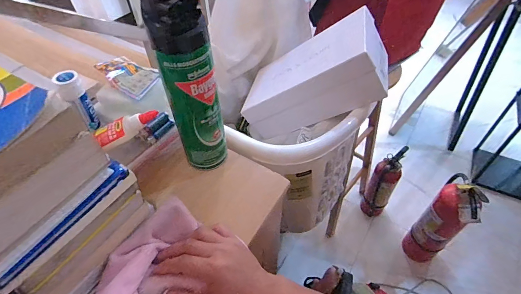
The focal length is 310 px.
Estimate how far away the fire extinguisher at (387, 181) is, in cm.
135.8
